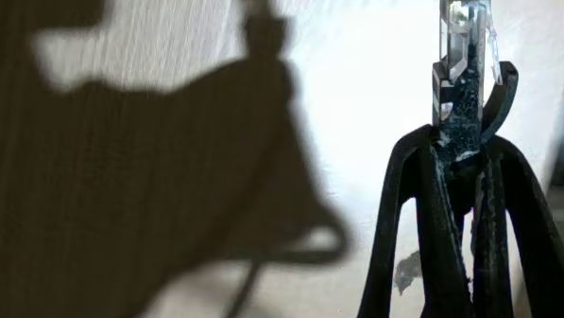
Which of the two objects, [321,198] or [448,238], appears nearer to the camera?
[448,238]

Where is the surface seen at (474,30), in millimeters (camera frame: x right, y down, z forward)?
(34, -23, 104)

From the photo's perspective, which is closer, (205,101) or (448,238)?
(448,238)

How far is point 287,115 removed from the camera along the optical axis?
0.214 metres

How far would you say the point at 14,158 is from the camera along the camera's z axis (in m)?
0.212

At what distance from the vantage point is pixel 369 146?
0.218 m

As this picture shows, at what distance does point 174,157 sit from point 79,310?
6.2 cm

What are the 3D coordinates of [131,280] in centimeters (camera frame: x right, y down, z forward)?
(-5.0, 4.2, 22.2)

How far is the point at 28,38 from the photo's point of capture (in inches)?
8.12

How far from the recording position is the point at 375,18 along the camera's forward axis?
209mm

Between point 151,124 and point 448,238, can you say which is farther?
point 151,124

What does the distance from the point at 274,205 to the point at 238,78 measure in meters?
0.046

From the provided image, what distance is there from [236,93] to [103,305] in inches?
3.36

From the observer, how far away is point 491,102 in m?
0.109

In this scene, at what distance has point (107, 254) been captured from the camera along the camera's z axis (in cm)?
22.0

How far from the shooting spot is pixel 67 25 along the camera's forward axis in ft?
0.675

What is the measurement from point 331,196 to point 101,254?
0.079m
